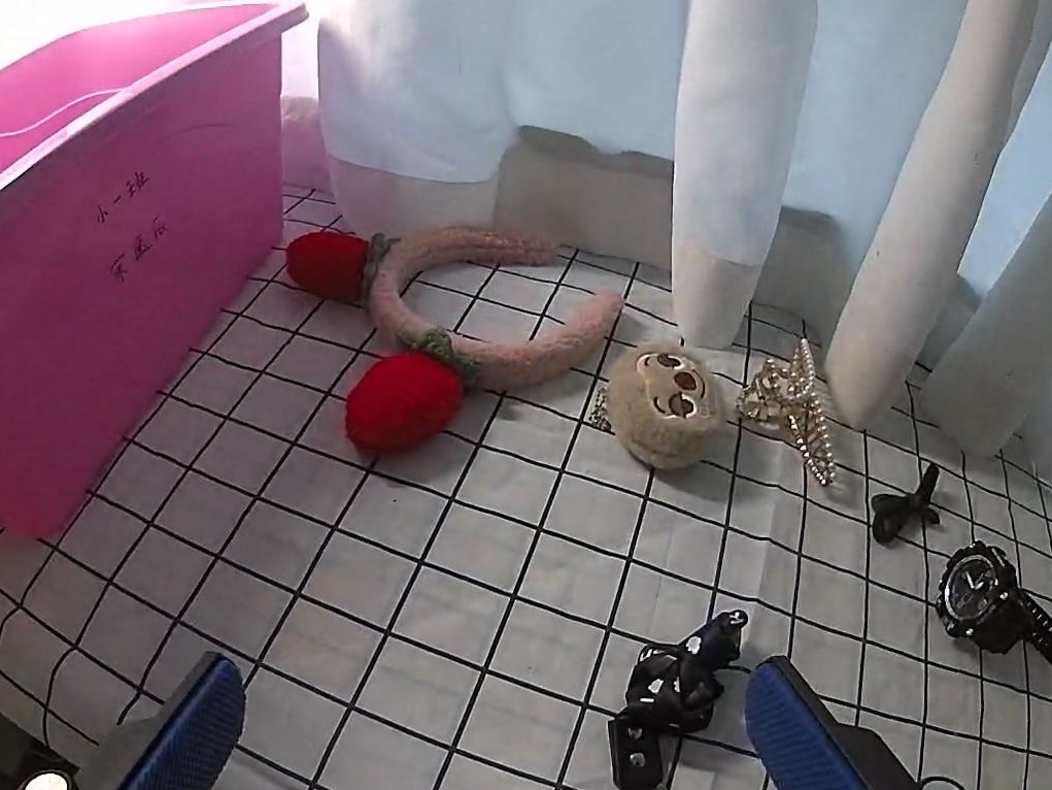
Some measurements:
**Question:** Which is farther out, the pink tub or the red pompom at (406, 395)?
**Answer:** red pompom

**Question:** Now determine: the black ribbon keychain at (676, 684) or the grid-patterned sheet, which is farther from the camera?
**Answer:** grid-patterned sheet

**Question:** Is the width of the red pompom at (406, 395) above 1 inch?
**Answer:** yes

